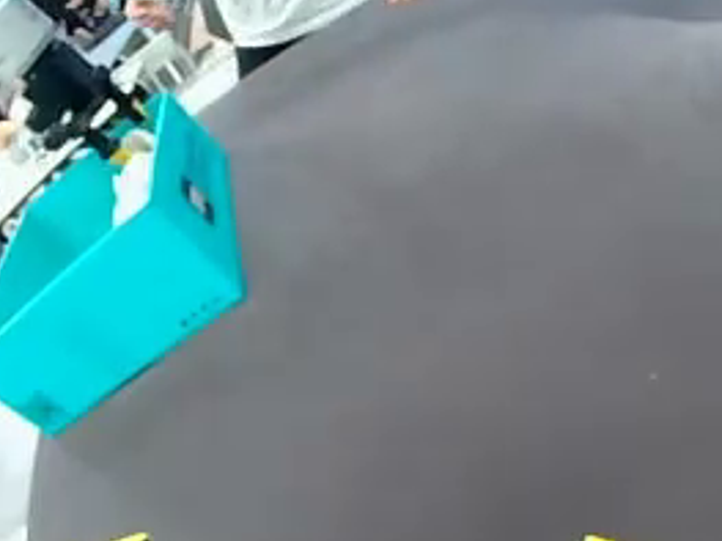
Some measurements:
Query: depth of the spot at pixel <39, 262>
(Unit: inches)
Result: The camera is 29.6 in from the spot at pixel <39, 262>.
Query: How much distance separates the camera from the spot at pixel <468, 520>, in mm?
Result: Its depth is about 297 mm.
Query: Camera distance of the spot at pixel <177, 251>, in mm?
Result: I'd say 507 mm.
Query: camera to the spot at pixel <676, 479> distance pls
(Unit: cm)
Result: It's roughly 25.0 cm from the lens.
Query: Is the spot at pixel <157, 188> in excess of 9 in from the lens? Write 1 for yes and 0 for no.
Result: 1
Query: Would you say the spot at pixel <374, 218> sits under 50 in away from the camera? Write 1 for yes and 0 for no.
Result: 1
